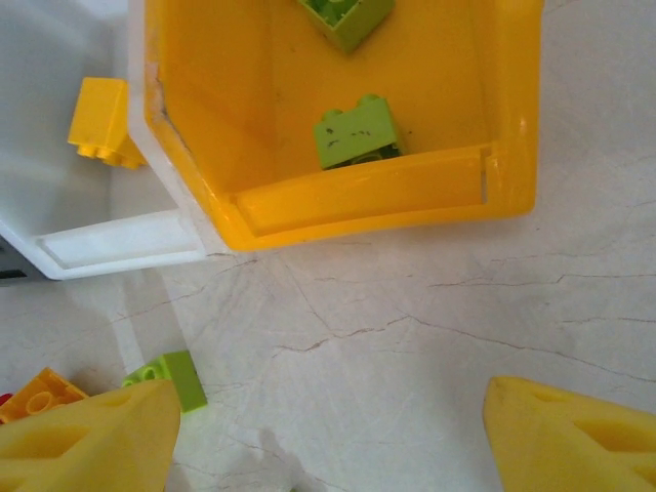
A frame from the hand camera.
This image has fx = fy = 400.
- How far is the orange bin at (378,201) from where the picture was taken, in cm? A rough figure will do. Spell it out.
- Fourteen centimetres
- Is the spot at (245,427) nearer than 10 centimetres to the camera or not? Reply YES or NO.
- NO
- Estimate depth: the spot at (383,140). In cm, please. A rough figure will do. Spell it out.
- Fifteen centimetres
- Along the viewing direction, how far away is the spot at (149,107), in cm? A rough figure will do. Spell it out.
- Fourteen centimetres
